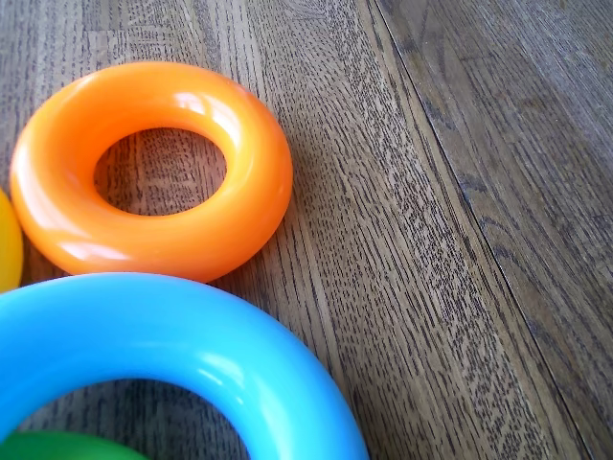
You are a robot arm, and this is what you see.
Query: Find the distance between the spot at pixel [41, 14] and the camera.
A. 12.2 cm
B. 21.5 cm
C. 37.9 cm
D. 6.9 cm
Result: B
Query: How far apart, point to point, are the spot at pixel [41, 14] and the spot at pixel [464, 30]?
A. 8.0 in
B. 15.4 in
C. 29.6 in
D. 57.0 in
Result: A
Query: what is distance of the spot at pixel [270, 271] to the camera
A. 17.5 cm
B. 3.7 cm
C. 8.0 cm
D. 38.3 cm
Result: A
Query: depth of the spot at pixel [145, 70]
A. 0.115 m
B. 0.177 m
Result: B
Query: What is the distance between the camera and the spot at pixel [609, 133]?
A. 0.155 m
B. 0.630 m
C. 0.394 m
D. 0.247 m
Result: D
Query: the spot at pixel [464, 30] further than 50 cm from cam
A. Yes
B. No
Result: B
